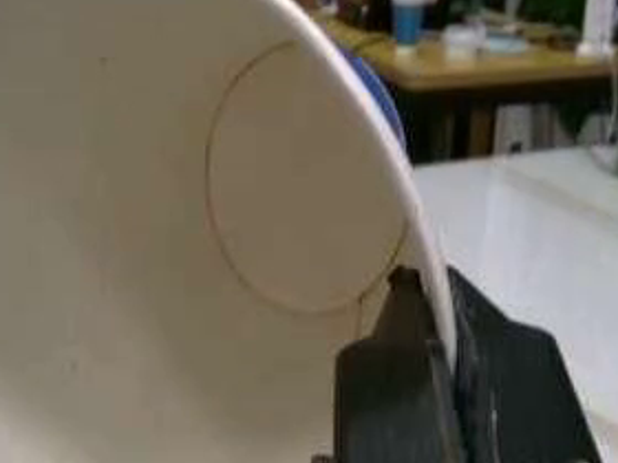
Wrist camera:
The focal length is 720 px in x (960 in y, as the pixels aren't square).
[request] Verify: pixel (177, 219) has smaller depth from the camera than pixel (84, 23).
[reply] no
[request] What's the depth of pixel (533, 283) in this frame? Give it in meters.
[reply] 0.682 meters
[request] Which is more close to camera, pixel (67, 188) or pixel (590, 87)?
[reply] pixel (67, 188)
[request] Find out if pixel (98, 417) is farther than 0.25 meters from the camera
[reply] no
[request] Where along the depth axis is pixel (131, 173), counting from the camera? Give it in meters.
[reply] 0.183 meters
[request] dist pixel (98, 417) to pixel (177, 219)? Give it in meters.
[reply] 0.044 meters
